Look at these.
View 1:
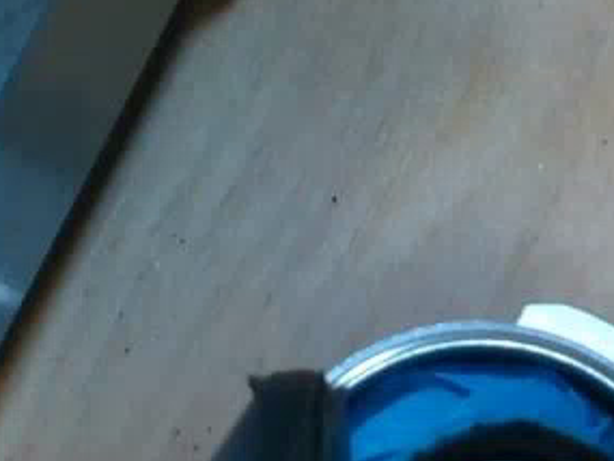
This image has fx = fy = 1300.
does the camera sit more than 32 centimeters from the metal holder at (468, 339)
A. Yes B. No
B.
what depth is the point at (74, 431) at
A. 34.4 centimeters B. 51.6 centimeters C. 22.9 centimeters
C.
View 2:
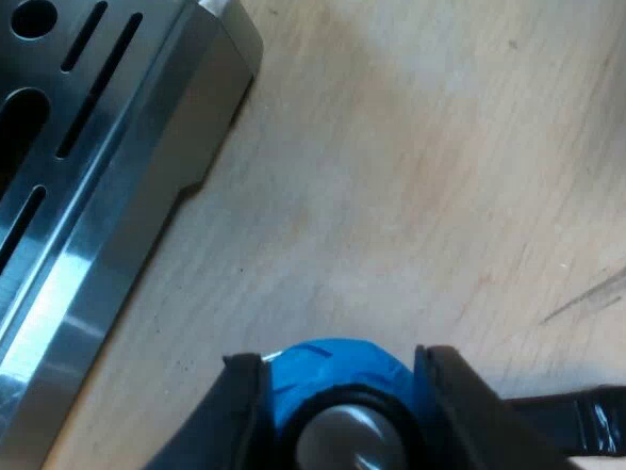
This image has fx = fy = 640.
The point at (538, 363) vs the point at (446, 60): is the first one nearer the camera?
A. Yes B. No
A.
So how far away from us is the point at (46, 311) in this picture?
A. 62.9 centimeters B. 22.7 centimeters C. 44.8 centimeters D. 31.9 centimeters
B.
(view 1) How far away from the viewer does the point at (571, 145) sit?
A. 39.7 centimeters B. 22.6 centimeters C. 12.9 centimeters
B.
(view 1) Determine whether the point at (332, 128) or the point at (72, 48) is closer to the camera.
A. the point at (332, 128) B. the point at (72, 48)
B.
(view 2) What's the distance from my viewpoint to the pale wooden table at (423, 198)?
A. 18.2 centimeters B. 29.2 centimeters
B.
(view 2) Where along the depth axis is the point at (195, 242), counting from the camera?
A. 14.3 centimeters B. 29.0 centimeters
B.
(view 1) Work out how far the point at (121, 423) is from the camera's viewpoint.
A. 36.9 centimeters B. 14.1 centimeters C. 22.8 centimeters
C.
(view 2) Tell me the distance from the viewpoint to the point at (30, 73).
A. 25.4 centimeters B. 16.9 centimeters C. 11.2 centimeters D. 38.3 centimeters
A.
